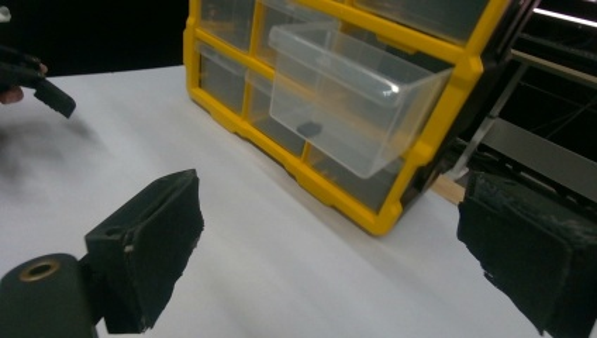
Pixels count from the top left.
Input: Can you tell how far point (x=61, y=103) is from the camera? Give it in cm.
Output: Maybe 34.0 centimeters.
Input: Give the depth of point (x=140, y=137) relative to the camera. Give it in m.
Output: I'd say 0.414 meters.
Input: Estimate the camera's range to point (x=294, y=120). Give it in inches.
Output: Looks like 10.6 inches.
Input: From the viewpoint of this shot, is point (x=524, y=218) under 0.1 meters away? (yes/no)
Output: yes
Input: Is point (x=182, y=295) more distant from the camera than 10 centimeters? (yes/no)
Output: yes
